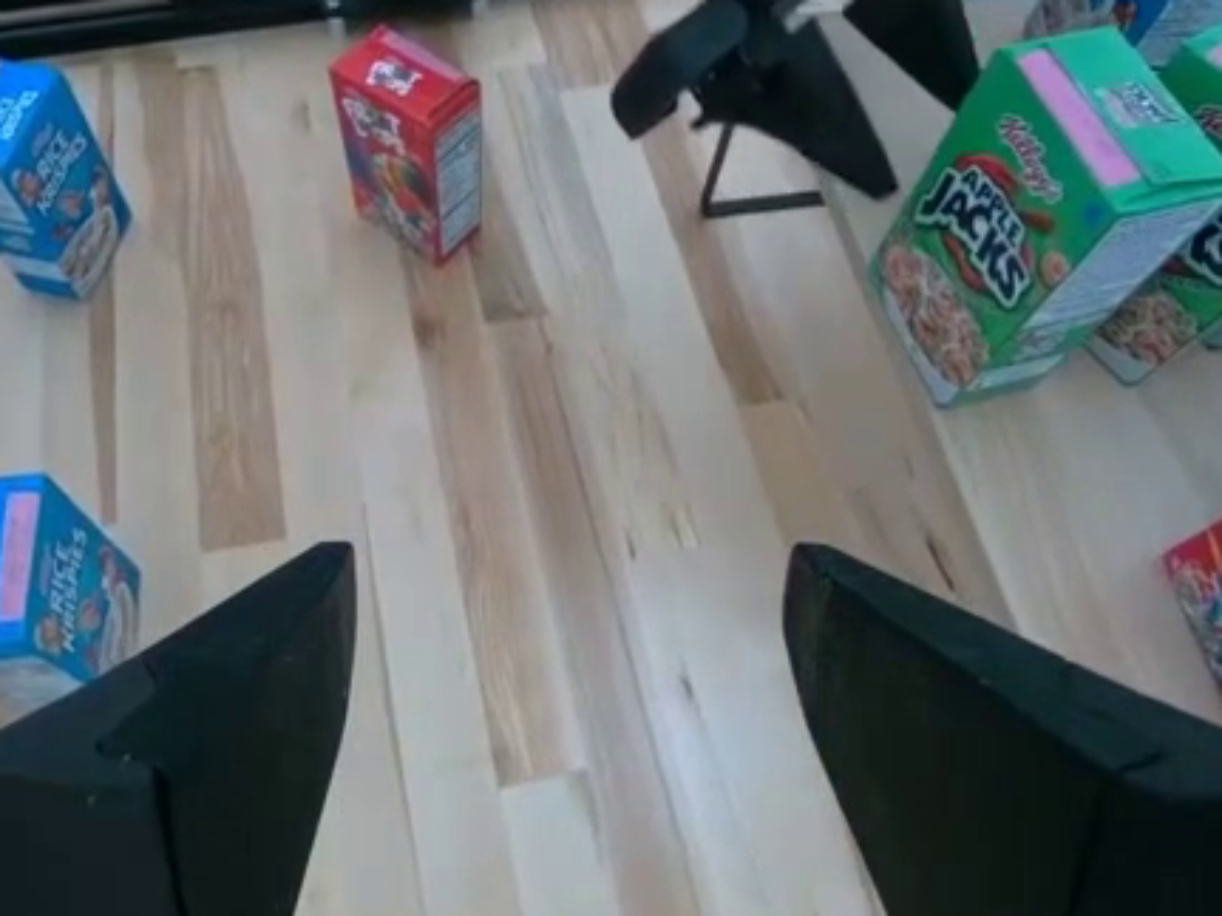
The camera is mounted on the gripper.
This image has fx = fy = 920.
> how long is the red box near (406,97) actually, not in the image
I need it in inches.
approximately 5.3 inches
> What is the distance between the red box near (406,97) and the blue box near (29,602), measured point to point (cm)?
approximately 30.6 centimeters
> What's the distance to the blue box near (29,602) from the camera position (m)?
approximately 0.363 meters
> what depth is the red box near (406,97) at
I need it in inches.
approximately 19.1 inches
